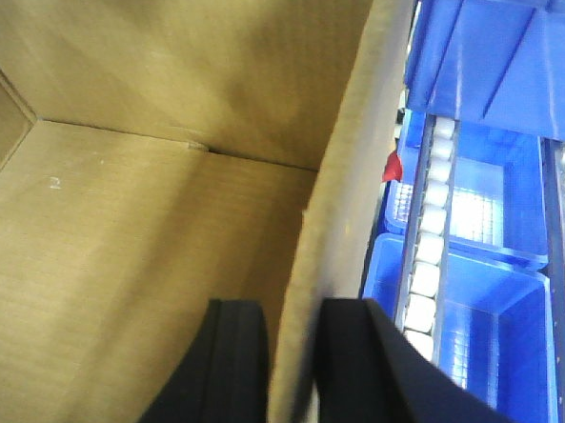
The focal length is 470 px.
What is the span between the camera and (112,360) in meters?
0.279

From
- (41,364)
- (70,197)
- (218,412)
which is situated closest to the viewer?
(218,412)

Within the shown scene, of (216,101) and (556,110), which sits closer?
(216,101)

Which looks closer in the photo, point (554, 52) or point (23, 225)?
point (23, 225)

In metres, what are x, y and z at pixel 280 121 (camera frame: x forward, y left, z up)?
(0.297, 0.001, 0.057)

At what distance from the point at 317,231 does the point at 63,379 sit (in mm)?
242

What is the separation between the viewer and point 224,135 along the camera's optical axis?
1.087 feet

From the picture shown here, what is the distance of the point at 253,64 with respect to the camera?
0.859 feet

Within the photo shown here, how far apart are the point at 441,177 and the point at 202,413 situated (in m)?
0.486

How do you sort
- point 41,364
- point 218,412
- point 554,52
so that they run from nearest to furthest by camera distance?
point 218,412 → point 41,364 → point 554,52

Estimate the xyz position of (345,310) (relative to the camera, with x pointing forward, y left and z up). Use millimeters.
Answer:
(102, -14, -21)

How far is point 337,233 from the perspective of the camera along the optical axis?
0.107 meters

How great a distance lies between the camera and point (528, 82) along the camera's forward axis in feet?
1.646

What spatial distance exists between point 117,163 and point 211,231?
3.77 inches

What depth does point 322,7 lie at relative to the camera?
21.2cm

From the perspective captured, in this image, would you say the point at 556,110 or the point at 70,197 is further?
the point at 556,110

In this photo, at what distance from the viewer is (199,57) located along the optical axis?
0.272m

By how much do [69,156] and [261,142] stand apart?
15.2cm

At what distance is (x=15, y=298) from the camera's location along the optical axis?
0.304 meters

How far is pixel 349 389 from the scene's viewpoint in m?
0.082

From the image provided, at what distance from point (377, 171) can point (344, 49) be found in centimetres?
7.8

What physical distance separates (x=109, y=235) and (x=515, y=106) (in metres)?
0.466

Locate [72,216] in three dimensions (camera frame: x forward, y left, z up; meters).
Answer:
(0.334, 0.147, -0.004)
